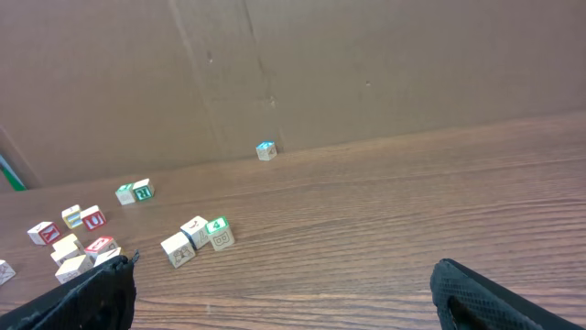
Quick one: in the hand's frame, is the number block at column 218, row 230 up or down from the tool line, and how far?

17.3 centimetres down

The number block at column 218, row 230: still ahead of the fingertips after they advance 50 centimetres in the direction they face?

no

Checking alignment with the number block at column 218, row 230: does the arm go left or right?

left

